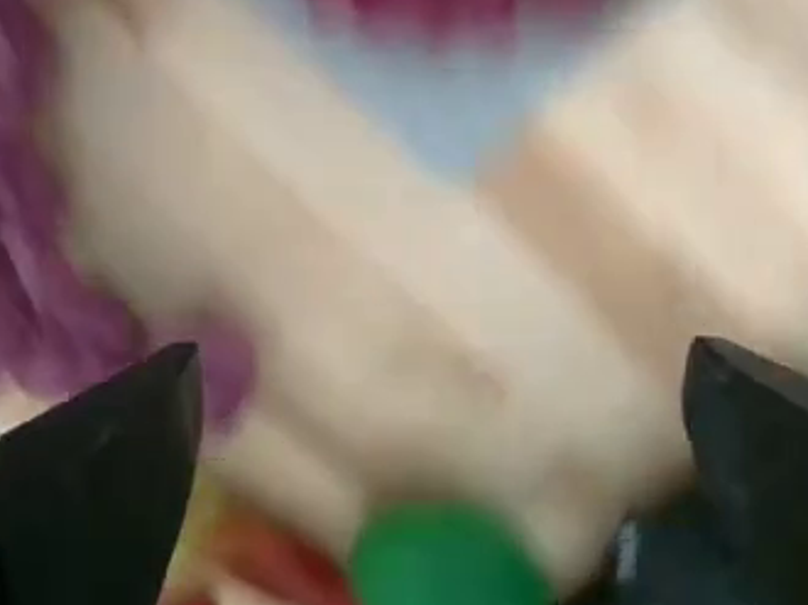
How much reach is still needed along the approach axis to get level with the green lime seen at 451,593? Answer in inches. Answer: 5.5 in
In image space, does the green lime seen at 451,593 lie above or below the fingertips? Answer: below
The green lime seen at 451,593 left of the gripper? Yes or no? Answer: no
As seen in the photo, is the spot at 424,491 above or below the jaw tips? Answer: below
